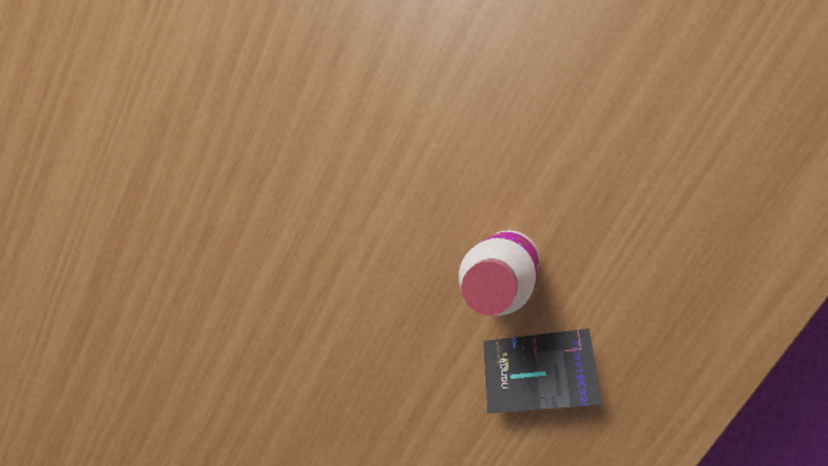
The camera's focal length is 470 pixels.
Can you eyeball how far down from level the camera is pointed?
72 degrees
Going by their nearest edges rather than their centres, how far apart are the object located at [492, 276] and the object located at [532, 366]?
36mm
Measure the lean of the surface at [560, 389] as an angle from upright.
55 degrees
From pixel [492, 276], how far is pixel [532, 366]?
126mm
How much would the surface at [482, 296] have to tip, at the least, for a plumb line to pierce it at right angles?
0 degrees
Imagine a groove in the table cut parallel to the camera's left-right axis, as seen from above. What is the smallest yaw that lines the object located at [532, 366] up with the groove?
11 degrees
